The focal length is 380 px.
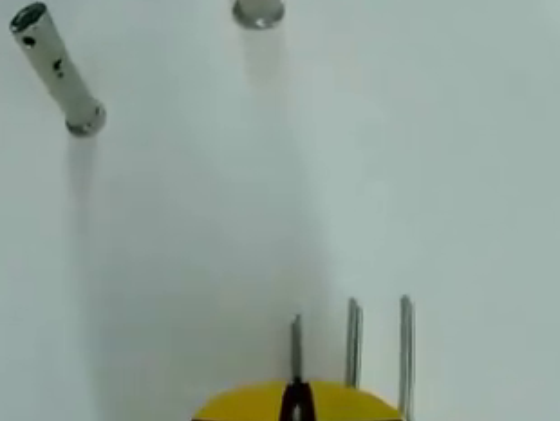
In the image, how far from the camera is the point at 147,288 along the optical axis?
0.128m

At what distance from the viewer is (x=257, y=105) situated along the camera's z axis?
0.509ft

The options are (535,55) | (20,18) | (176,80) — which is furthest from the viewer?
(535,55)

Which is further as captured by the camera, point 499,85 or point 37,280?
point 499,85

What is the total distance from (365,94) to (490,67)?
0.276ft

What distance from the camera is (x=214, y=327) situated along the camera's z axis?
0.411 ft

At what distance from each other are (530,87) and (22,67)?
0.906 feet

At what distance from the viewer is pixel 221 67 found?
16.0 centimetres

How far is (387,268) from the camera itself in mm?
137

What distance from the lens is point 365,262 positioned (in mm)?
137

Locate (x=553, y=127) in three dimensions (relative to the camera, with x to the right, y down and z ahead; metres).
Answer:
(0.152, -0.047, 0.171)

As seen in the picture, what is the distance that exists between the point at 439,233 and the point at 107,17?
0.626ft

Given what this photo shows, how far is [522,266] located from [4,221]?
0.727ft

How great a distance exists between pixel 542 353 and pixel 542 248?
0.048 m

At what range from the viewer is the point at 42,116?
14.6 cm

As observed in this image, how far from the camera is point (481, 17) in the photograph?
0.636 ft

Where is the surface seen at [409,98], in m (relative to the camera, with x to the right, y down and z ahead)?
(0.059, -0.052, 0.164)

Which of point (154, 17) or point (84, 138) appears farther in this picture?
point (154, 17)

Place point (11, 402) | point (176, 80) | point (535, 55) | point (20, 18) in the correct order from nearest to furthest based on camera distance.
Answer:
1. point (20, 18)
2. point (11, 402)
3. point (176, 80)
4. point (535, 55)

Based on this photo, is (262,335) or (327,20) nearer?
(262,335)

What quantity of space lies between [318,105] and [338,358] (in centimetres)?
10.1

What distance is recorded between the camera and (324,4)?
18.0cm

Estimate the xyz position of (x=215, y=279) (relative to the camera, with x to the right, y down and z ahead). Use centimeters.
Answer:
(-2.2, 2.4, 13.1)
